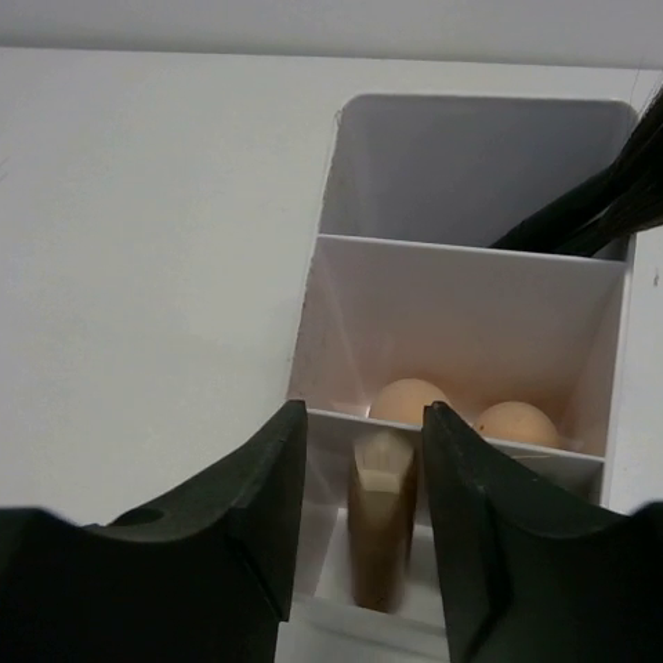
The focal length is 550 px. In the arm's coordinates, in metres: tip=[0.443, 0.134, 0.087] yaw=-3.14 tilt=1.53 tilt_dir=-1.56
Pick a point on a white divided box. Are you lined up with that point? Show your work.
White divided box: pixel (435, 176)
Where the gripper would land if lowered vertically: (368, 425)
Error right in the picture ≈ 0.027 m
Error up in the picture ≈ 0.092 m
Picture right, in the arm's axes = (cos(yaw), sin(yaw)) = (cos(-3.14), sin(-3.14)) = (-1.000, -0.002)
Picture up, in the arm's axes = (-sin(yaw), cos(yaw)) = (0.002, -1.000)
Move = error right × picture right + error up × picture up = 0.027 × (-1.000, -0.002) + 0.092 × (0.002, -1.000) = (-0.027, -0.092) m
Target = tip + move = (0.443, 0.134) + (-0.027, -0.092) = (0.416, 0.042) m
Distance to move = √((-0.027)² + (-0.092)²) = 0.096 m
Lined up (within 0.02 m)? 0.096 ≥ 0.02, so no
